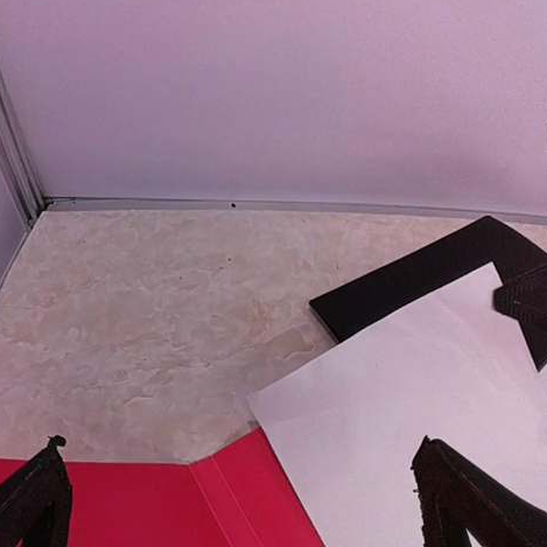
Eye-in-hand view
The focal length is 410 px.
1. Along the viewing direction, how far away is the black cover at (348, 308) in centimetres? Return JSON.
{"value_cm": 39.0}
2. Left or right of the gripper: the black cover at (348, 308)? Return JSON.
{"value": "right"}
